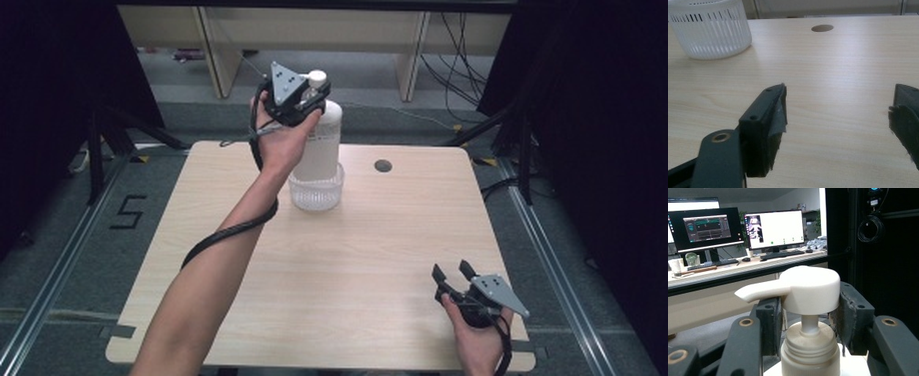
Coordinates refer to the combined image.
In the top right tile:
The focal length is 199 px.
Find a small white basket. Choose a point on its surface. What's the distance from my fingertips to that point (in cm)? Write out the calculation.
Where the fingertips would meet: at (837, 96), depth ~ 11.2 cm
Small white basket: at (706, 26), depth ~ 31.3 cm
Forward = object depth - fingertip depth = 31.3 - 11.2 = 20.1 cm
Right of the fingertips ~ -19.1 cm
Down from the fingertips ~ -10.0 cm
Distance = sqrt(forward**2 + right**2 + down**2) = sqrt(20.1**2 + (-19.1)**2 + (-10.0)**2) = 29.5 cm
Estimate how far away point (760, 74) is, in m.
0.295
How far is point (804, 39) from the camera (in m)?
0.391
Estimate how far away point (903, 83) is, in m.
0.247
